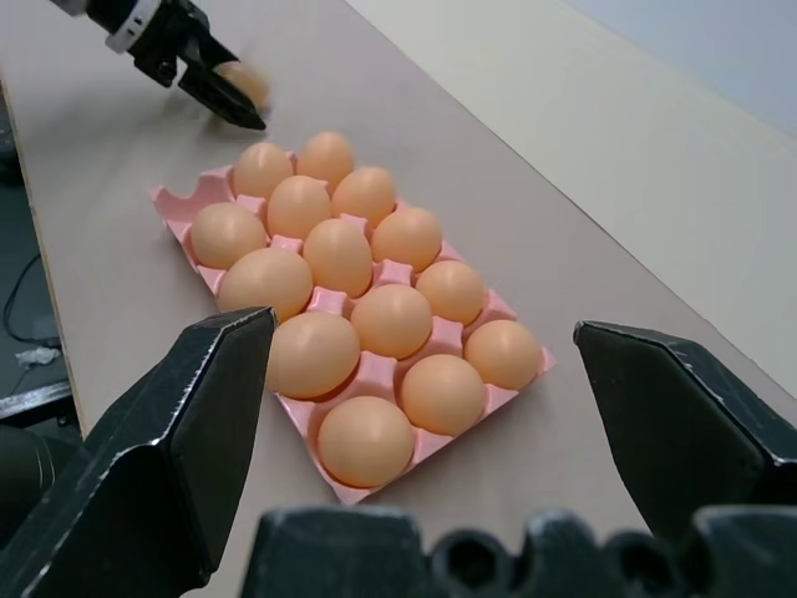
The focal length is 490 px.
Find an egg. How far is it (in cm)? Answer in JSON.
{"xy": [366, 436], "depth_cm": 20.9}
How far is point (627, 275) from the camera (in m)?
0.363
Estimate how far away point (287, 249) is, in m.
0.265
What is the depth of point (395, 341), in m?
0.250
